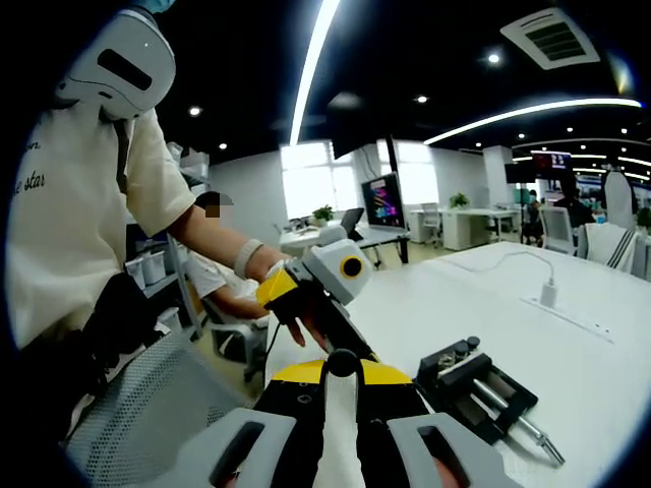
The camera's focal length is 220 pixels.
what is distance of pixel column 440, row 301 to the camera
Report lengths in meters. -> roughly 0.47 m
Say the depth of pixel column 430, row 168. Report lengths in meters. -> roughly 4.56 m
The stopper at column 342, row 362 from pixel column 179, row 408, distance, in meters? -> roughly 0.20 m
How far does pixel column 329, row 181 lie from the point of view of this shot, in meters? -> roughly 4.38 m
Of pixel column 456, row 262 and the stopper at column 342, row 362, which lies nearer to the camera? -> the stopper at column 342, row 362
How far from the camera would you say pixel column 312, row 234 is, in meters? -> roughly 2.46 m
